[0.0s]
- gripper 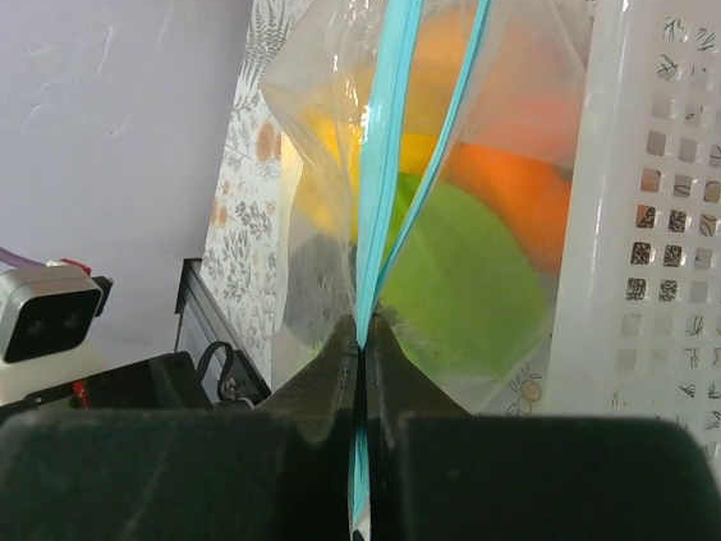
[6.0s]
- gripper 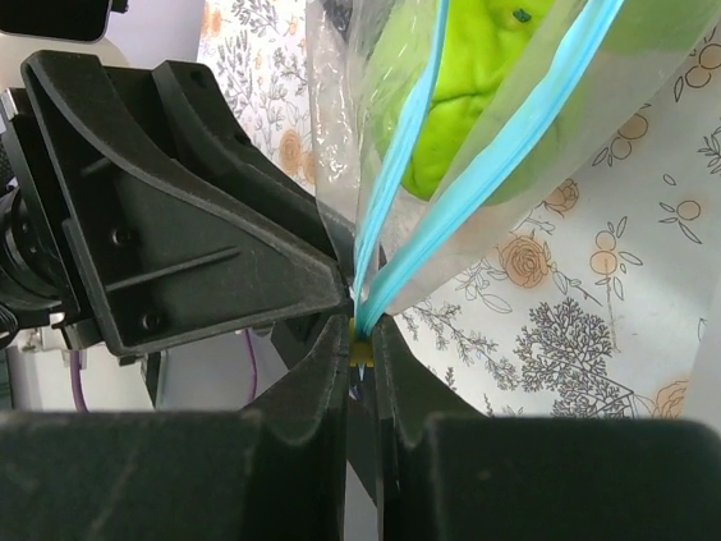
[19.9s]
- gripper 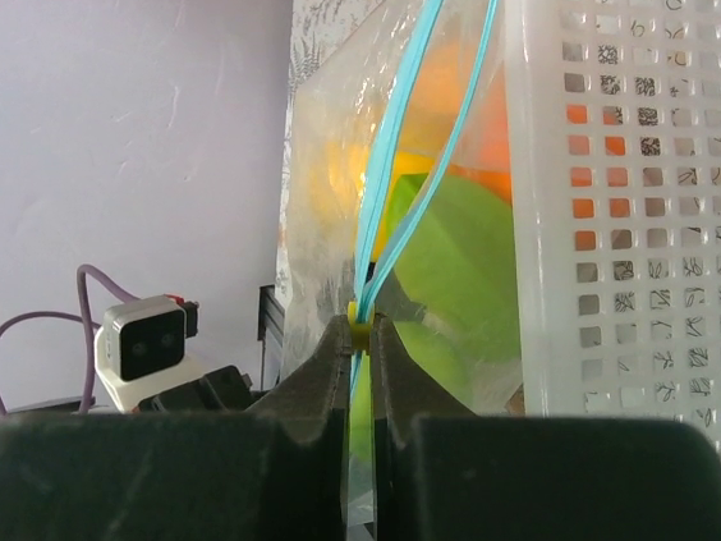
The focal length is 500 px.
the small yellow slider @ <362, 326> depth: 13.2 centimetres
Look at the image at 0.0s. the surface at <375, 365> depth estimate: 10.2 centimetres
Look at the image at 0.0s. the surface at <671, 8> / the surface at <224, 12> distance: 59.4 centimetres
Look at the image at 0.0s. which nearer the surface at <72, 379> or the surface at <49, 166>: the surface at <72, 379>
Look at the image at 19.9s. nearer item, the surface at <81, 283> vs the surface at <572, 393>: the surface at <572, 393>
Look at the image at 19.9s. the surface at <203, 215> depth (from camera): 73.1 centimetres
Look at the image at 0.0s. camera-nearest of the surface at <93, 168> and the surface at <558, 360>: the surface at <558, 360>
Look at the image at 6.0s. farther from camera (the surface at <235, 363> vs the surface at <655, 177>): the surface at <235, 363>
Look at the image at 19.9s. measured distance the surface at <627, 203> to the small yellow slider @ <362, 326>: 10.1 centimetres
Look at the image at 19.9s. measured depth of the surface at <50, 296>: 67.0 centimetres
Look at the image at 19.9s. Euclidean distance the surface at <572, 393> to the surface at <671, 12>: 13.7 centimetres
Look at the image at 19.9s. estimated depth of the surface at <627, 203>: 16.4 centimetres
